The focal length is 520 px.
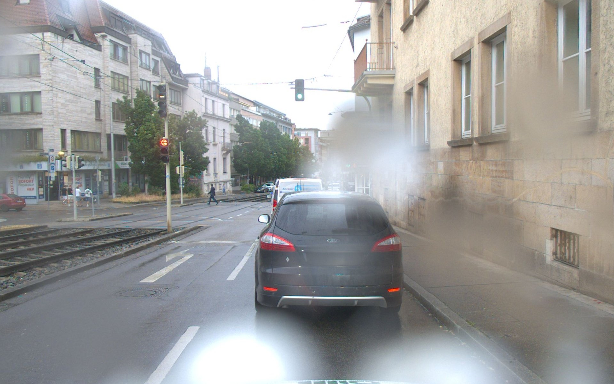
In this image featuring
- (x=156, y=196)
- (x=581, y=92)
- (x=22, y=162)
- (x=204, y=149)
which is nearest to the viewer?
(x=581, y=92)

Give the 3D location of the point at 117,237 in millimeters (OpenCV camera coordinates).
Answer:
(-7288, 1726, 19383)

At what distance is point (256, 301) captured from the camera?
556cm

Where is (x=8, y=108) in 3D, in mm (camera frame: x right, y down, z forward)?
(-30969, -7831, 52638)

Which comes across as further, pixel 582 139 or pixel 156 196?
pixel 156 196

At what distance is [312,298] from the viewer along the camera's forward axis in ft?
17.8

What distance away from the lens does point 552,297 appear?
634cm

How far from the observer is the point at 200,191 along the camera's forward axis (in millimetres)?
65832

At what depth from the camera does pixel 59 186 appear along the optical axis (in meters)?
48.4

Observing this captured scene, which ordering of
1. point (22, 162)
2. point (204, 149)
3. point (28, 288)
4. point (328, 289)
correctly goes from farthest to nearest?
point (204, 149) > point (22, 162) > point (28, 288) > point (328, 289)

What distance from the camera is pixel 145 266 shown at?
34.3 ft

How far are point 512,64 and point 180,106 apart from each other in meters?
66.1

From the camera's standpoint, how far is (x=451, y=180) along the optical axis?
12.1 m

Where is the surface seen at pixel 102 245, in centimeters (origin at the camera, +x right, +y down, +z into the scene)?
(-607, 157, 1492)

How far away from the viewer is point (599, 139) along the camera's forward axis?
6.23 meters

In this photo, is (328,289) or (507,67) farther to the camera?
(507,67)

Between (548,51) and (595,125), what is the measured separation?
172 cm

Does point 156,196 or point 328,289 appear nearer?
point 328,289

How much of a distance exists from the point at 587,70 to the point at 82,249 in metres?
14.1

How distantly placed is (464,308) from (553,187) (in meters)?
2.48

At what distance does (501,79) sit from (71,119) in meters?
47.0

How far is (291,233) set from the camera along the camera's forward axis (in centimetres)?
563

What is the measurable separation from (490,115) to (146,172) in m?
48.9
